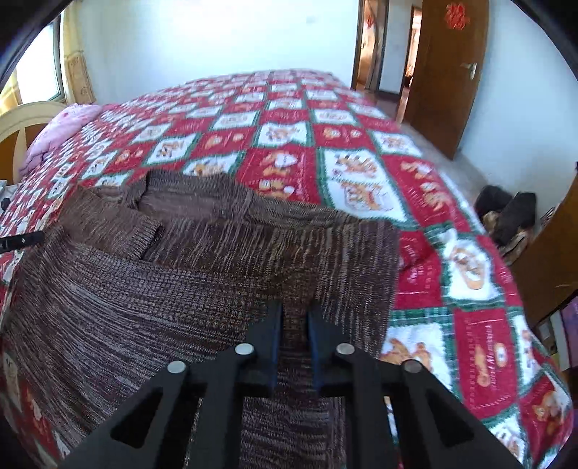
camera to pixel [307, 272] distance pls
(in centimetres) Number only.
14.4
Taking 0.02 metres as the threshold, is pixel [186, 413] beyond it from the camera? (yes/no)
yes
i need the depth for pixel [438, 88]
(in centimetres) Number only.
143.0
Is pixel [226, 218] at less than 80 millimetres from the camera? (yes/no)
no
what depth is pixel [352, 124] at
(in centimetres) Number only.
35.9
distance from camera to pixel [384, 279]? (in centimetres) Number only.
13.7
